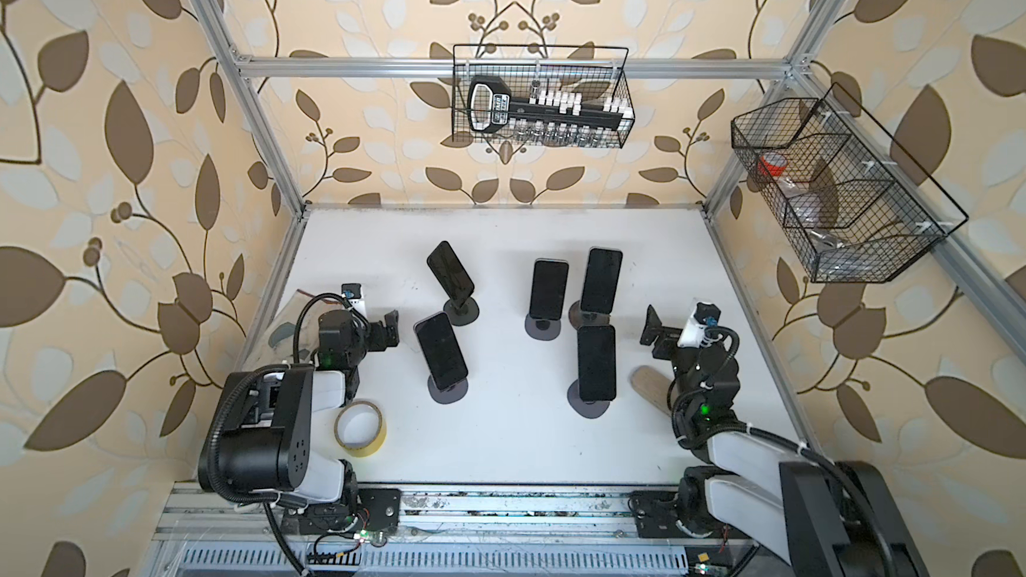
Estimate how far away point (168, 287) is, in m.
0.778
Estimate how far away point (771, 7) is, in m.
0.847
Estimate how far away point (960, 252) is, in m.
0.593
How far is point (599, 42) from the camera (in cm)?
90.4
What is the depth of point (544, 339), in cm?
96.9
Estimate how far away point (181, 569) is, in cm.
71.3
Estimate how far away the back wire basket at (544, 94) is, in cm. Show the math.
Opposite edges: (543, 144), (545, 44)
True span: about 21.7 cm
Apparent span = sqrt((545 - 543)^2 + (144 - 44)^2) = 100 px
Focal length: about 430 px
Depth = focal length * true span / apparent span = 430 * 21.7 / 100 = 93.3 cm
